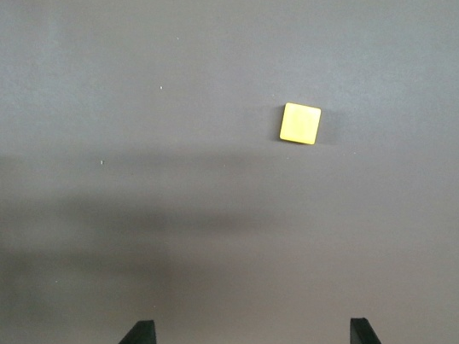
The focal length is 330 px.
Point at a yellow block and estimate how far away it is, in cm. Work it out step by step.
Location: (300, 118)
Opposite edges: (296, 142), (303, 105)
Size in pixels = √((303 - 296)² + (142 - 105)²) = 38 px
True size ≈ 5.1 cm
Distance = focal length · true size / size in pixels = 330 · 5.1 / 38 = 44.3 cm
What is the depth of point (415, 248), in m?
0.55
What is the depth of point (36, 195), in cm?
54.2
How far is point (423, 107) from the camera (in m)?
0.49
